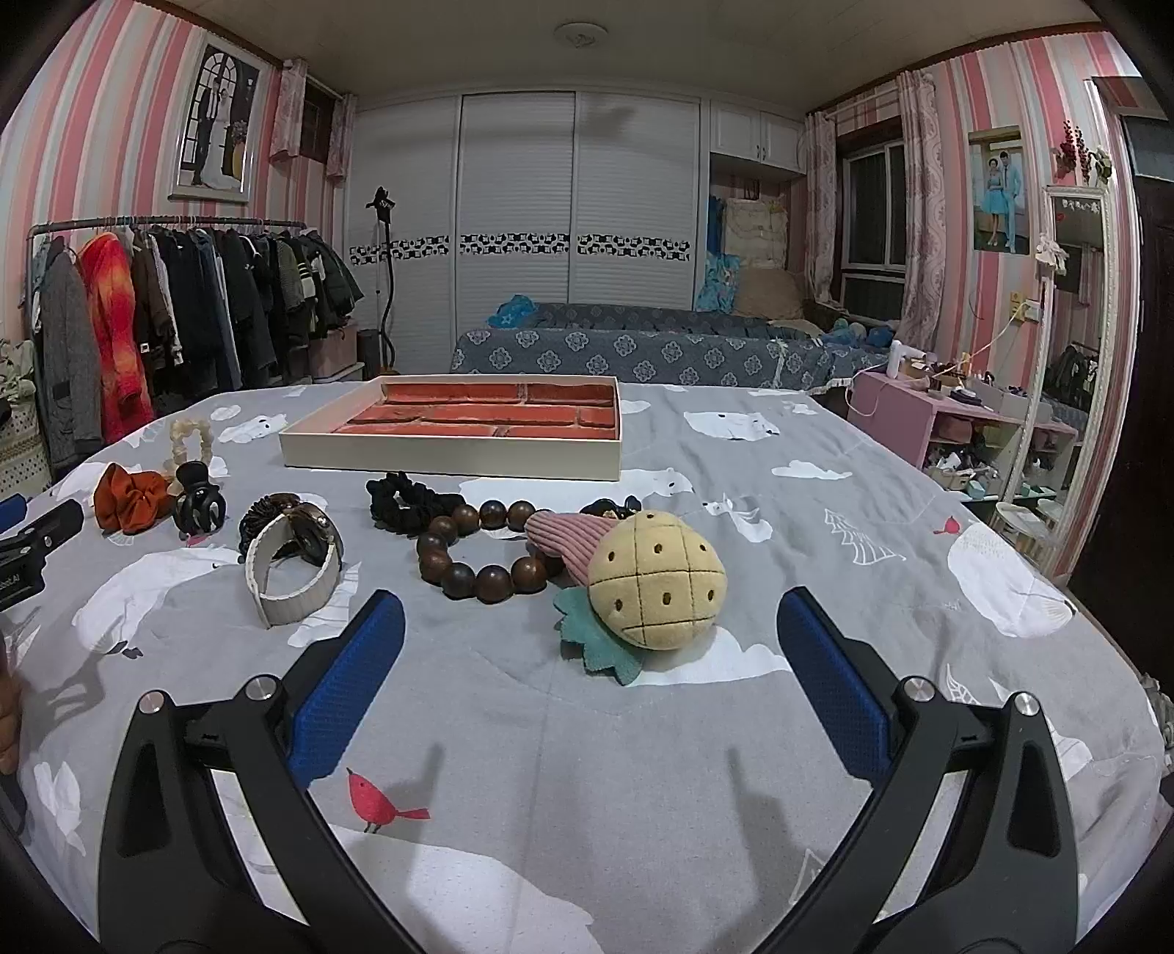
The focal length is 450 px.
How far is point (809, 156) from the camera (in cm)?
270.9
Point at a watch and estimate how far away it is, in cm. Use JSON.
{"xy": [303, 525], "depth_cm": 23.5}
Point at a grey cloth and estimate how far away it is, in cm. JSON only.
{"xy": [670, 820], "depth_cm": 11.6}
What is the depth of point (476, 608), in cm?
21.9
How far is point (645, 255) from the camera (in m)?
3.32
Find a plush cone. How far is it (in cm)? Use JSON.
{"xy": [654, 574], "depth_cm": 18.0}
